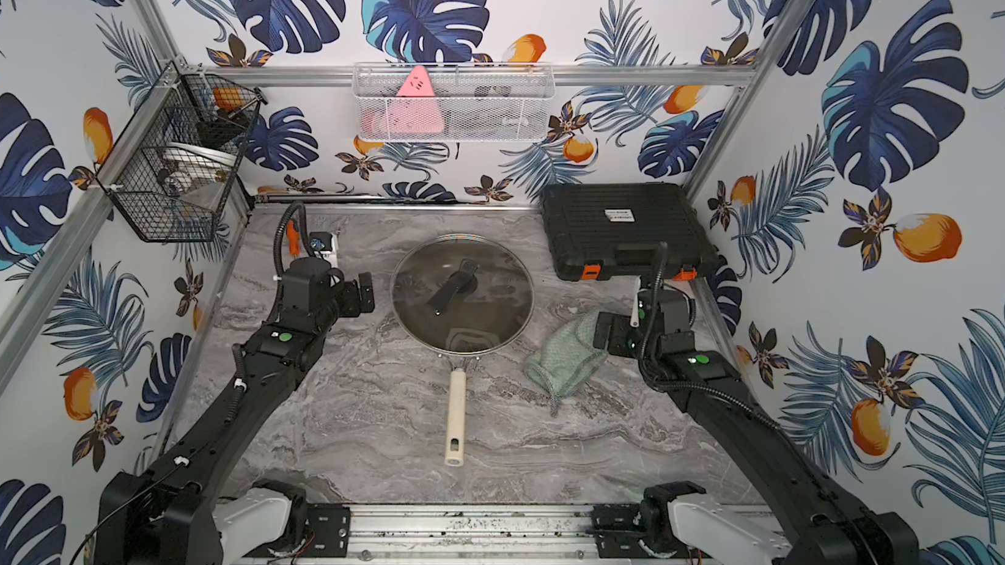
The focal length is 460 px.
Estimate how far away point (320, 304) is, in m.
0.643
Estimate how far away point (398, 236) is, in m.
1.203
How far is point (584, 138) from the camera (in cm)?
109.8
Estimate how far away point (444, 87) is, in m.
0.950
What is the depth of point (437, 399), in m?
0.911
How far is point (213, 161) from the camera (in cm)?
81.5
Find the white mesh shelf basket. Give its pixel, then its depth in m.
(470, 101), 1.032 m
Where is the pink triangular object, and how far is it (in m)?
(415, 102), 0.942 m
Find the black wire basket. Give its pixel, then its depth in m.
(183, 146), 0.805 m
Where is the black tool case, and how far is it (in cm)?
(634, 230), 111.4 cm
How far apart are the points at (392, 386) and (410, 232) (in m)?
0.419
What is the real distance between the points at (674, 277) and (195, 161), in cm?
103.6
